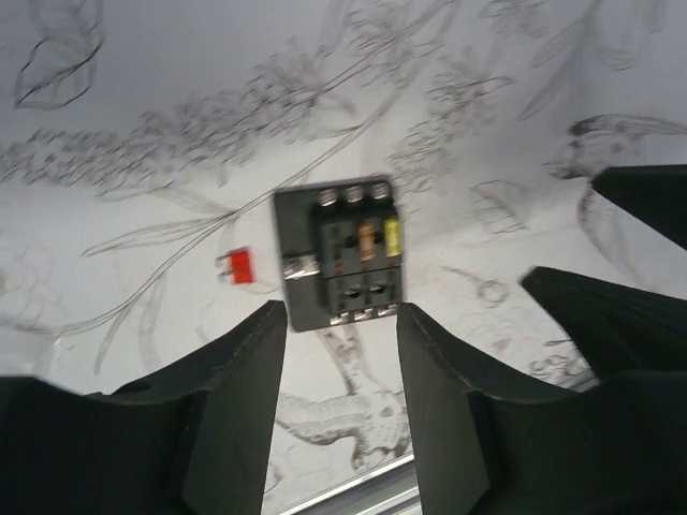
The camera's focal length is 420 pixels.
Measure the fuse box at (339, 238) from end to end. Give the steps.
Physical span ≈ 8.6 cm
Edges: (332, 183), (351, 322)
Span in pixels = √((351 − 332)² + (322 − 183)²) = 140 px
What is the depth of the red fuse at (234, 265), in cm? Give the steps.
Physical span ≈ 1.9 cm
Edges: (232, 251), (238, 283)
Span in pixels = √((238 − 232)² + (283 − 251)²) = 33 px
Depth = focal length × physical span ÷ span in pixels = 420 × 1.9 ÷ 33 = 24.2 cm
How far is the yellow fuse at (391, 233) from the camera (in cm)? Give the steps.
Physical span ≈ 2.1 cm
Edges: (391, 219), (393, 256)
Span in pixels = √((393 − 391)² + (256 − 219)²) = 37 px
Depth = focal length × physical span ÷ span in pixels = 420 × 2.1 ÷ 37 = 23.8 cm
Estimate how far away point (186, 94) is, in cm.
21.1
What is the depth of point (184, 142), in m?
0.22
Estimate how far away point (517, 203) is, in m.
0.27
